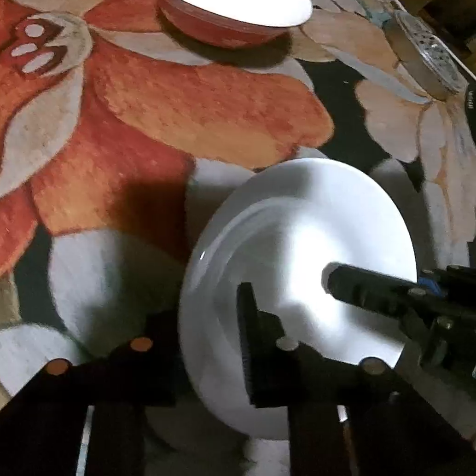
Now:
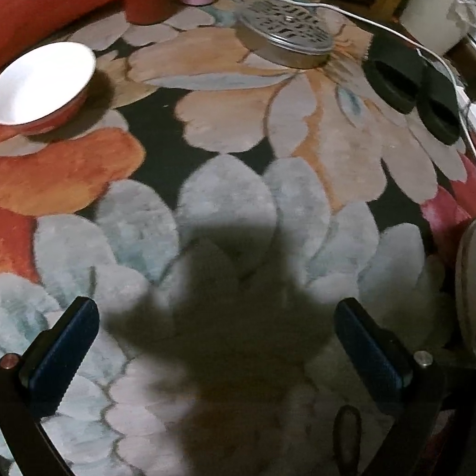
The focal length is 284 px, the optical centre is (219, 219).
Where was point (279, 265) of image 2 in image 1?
hidden
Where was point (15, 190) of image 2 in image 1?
[155, 106]
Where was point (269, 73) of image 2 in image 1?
[415, 91]
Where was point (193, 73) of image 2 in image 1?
[364, 61]
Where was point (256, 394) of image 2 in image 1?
hidden
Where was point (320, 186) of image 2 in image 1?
[447, 218]
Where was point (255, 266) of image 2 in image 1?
hidden
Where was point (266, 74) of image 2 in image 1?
[414, 91]
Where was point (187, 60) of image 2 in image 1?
[355, 43]
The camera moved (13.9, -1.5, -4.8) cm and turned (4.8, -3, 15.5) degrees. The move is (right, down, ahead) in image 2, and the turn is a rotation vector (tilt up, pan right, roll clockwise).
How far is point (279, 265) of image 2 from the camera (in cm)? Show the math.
Match in image 1: hidden, so can't triangulate
Depth ≈ 22.3 cm
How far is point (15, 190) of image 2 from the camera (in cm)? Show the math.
Match in image 1: (155, 106)
Lens distortion: too large to triangulate
Depth ≈ 20.3 cm
